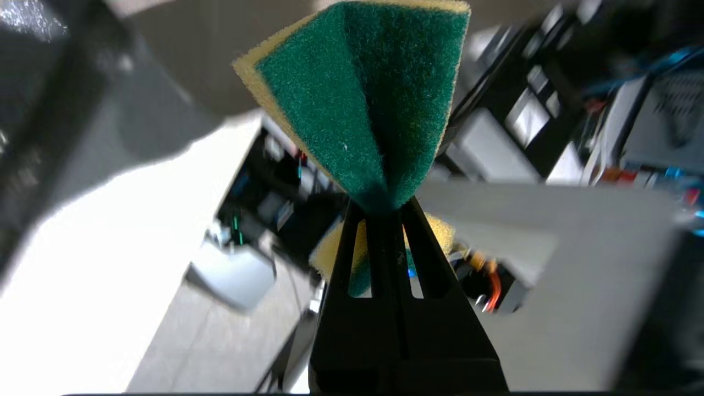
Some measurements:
### i need the depth for the point at (96, 285)
approx. 247 mm

### What's the camera's distance to the point at (101, 234)?
approx. 240 mm

### The point at (83, 211) closer than 500 mm to the lens?
yes

### distance camera the point at (223, 18)
approx. 250 mm

### Is the point at (93, 290) less than 600 mm from the camera?
yes

### Looking at this photo, what's the depth of the point at (177, 188)?
approx. 262 mm

